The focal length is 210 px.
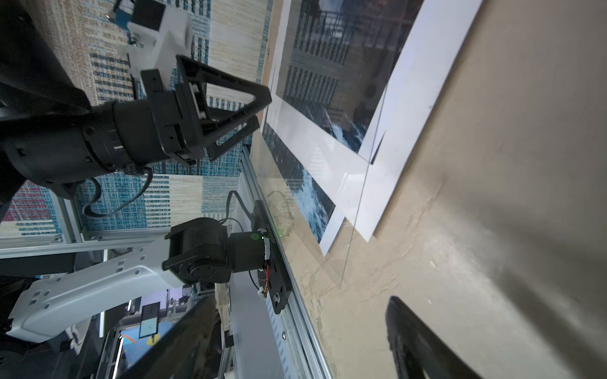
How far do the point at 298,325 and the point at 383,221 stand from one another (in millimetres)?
203

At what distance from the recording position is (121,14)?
7.89 inches

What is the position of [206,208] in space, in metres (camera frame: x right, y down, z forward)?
(-0.298, 0.063, 0.675)

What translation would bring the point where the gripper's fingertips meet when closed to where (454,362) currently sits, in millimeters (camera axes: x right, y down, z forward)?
(45, -4, -34)

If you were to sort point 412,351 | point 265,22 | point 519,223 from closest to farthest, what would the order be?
point 412,351, point 519,223, point 265,22

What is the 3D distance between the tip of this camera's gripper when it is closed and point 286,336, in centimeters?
27.0

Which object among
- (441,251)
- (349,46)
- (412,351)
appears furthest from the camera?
(349,46)

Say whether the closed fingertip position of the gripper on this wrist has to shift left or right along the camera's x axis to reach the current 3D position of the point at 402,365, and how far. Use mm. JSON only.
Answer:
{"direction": "right", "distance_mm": 40}

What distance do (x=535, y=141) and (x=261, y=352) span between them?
489mm

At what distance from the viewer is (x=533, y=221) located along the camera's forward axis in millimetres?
90

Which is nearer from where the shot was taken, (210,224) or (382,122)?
(382,122)

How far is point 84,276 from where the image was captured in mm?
290

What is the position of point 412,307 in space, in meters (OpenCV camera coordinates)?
(0.073, 0.073, 0.139)

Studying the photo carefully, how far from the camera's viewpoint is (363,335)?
178 millimetres

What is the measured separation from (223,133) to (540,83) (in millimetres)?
194

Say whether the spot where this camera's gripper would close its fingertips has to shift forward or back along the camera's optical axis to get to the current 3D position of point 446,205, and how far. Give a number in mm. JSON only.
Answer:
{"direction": "forward", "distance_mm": 26}

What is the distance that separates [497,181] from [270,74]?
0.373 metres

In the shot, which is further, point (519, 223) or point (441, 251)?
point (441, 251)

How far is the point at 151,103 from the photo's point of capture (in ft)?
0.559

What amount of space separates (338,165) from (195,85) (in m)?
0.138

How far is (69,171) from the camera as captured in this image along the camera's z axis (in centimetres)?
17.8

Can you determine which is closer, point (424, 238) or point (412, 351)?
point (412, 351)

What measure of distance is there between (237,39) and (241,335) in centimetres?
68.5

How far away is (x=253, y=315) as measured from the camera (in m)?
0.469

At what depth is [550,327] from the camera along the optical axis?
0.085 meters

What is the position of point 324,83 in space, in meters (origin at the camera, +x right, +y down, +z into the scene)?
(0.026, -0.103, 0.226)

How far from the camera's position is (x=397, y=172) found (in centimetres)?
14.5
